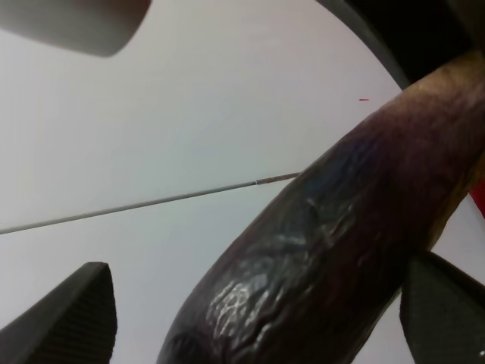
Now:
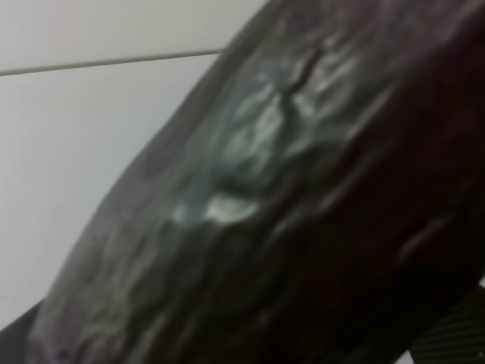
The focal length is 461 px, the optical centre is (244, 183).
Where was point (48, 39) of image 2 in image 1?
[49, 198]
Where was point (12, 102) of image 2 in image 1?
[16, 257]
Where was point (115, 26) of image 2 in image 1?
[107, 182]
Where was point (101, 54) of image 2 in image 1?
[95, 207]
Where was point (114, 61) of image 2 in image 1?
[107, 212]
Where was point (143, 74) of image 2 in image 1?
[132, 222]
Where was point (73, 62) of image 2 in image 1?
[71, 216]
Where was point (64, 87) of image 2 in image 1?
[63, 240]
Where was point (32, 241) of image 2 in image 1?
out of view
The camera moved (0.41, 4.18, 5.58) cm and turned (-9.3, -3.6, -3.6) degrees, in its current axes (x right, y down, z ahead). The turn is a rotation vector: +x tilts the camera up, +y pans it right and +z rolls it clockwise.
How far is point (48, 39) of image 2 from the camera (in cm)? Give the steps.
Same point in image 1: (49, 198)
Lens distortion: small
Corrected for the turn = (49, 198) rotated by (9.3, 3.6, 3.6) degrees = (82, 112)
Disparity in y = 112 - 39 = 73 px
Pixels from centre = 112 - 183 = -71 px
Depth = (focal length * move down - pixels from centre * move ahead) / disparity = (461 * 4.18 - (-71) * 5.58) / 73 = (1926.98 - (-396.18)) / 73 = 2323.16 / 73 = 31.8 cm
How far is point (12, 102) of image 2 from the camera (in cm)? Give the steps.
Same point in image 1: (16, 257)
Lens distortion: small
Corrected for the turn = (16, 257) rotated by (9.3, 3.6, 3.6) degrees = (51, 168)
Disparity in y = 168 - 102 = 66 px
Pixels from centre = 168 - 183 = -15 px
Depth = (focal length * move down - pixels from centre * move ahead) / disparity = (461 * 4.18 - (-15) * 5.58) / 66 = (1926.98 - (-83.7)) / 66 = 2010.68 / 66 = 30.5 cm
